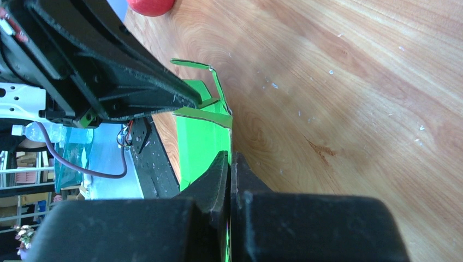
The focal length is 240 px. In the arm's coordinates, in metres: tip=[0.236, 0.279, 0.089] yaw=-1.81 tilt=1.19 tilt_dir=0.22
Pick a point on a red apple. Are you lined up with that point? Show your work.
Red apple: pixel (153, 10)
Going straight down, the gripper lands at: (292, 156)
Error right in the image ≈ -0.217 m
Error up in the image ≈ 0.225 m
Image right, in the arm's axes = (cos(yaw), sin(yaw)) = (cos(-1.81), sin(-1.81)) = (-0.237, -0.972)
Image up, in the arm's axes = (-sin(yaw), cos(yaw)) = (0.972, -0.237)
Move = error right × image right + error up × image up = -0.217 × (-0.237, -0.972) + 0.225 × (0.972, -0.237) = (0.270, 0.158) m
New position = tip + move = (0.236, 0.279) + (0.270, 0.158) = (0.506, 0.437) m
Distance to move = √(0.270² + 0.158²) = 0.313 m
Lined up (within 0.02 m)? 0.313 ≥ 0.02, so no
